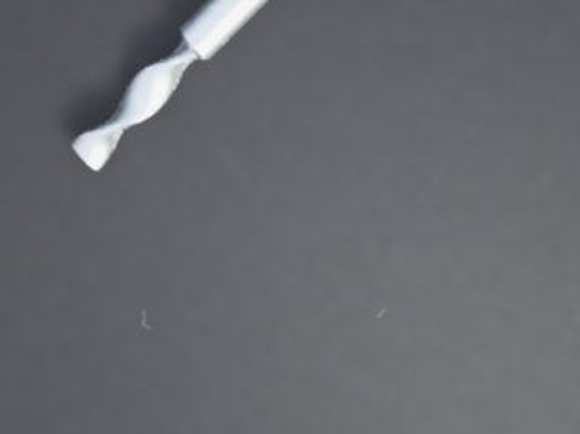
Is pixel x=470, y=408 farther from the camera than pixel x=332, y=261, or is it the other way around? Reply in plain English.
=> Pixel x=470, y=408 is further.
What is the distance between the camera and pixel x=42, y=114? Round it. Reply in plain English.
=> It's about 18 cm away.
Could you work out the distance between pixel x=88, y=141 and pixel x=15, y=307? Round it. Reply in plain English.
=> They're about 7 cm apart.
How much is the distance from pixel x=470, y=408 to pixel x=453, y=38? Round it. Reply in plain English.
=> Roughly 14 cm.
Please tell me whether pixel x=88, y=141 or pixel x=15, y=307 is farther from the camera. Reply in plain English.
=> Pixel x=15, y=307 is deeper.
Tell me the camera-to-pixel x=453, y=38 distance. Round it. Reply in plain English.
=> Estimated at 18 cm.
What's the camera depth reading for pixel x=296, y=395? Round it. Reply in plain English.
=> Looks like 23 cm.
